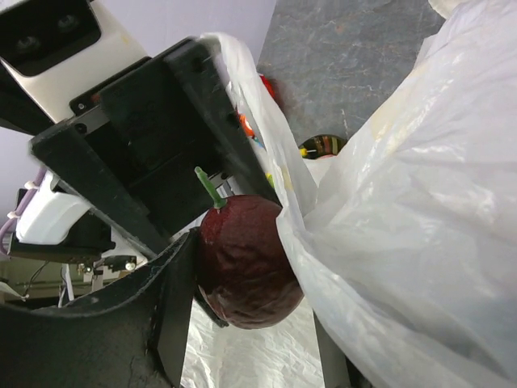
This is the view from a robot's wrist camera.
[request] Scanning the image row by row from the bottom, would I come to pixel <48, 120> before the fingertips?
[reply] No.
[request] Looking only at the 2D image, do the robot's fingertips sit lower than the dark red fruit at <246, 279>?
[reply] No.
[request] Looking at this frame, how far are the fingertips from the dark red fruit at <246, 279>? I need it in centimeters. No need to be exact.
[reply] 3 centimetres.
